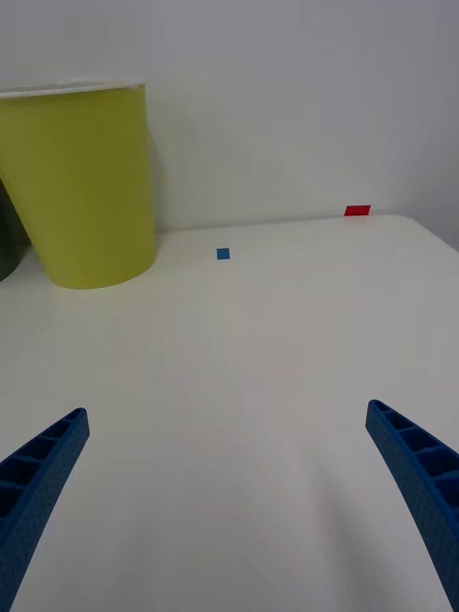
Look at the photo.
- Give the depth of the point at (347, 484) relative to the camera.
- Around 253mm.
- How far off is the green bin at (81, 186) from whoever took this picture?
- I'd estimate 417mm.
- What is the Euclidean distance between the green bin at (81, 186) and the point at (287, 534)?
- My estimate is 388mm.
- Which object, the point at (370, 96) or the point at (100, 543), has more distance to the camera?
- The point at (370, 96) is deeper.
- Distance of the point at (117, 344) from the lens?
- Approximately 396mm.
